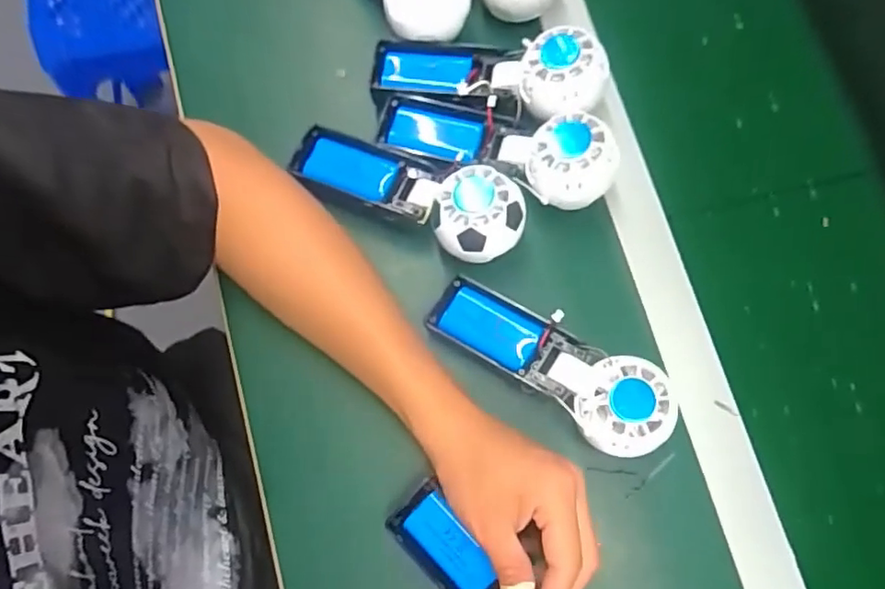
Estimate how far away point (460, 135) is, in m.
0.406
